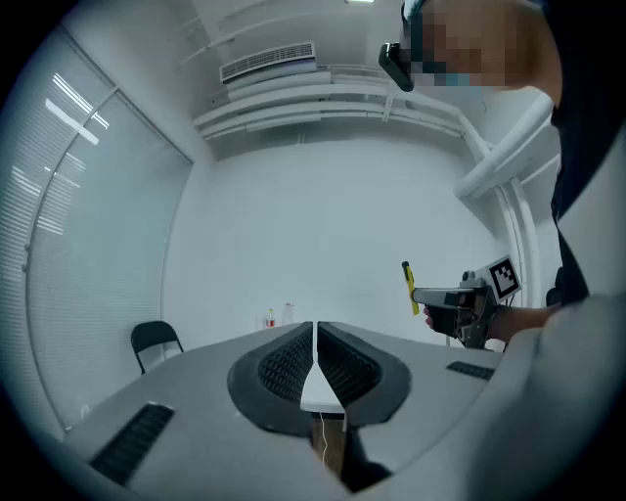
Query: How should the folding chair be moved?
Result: Lift it by its backrest
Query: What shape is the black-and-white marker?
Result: Square
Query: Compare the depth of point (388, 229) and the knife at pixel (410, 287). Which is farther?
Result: Point (388, 229)
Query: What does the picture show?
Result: A fisheye view of a white room with a grey table, where a person at the right holds a gripper device grasping a slim yellow and black object, with a black chair and bottles in the background.
